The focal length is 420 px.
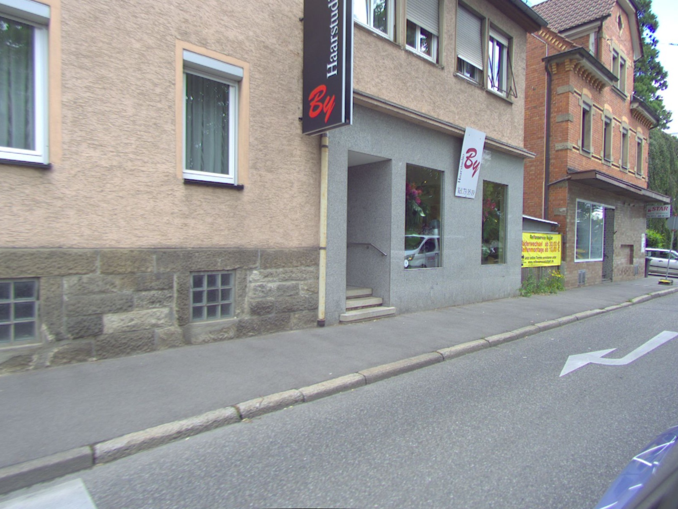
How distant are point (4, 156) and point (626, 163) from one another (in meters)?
22.1

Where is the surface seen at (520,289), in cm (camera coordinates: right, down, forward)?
(506, 95, 1224)

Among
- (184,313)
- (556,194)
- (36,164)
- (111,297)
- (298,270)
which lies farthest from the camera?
(556,194)

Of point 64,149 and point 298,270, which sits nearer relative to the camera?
point 64,149

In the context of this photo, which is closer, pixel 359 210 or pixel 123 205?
pixel 123 205

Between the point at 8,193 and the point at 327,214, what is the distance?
430cm

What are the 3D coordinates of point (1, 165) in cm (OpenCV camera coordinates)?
(-337, -85, 395)

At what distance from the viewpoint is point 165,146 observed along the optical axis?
5.14 meters

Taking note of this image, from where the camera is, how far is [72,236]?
4457 mm

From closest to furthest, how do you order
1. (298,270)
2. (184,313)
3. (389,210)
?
(184,313) → (298,270) → (389,210)

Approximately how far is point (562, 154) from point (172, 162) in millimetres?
13871

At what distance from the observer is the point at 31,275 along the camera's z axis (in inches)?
164

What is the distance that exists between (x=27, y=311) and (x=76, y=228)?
954 mm

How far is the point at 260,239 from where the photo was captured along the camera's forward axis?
6160mm

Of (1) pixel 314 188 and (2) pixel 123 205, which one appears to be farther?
(1) pixel 314 188

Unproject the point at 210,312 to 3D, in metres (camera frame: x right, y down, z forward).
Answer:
(-1.85, 0.80, 5.91)

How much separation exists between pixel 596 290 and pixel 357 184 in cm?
995

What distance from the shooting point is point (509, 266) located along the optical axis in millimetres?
11796

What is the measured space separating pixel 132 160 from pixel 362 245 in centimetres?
501

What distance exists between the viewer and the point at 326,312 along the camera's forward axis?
704cm

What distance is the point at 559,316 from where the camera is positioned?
9.17m

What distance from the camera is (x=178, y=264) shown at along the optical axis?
522 cm

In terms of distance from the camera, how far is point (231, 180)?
5.99 m
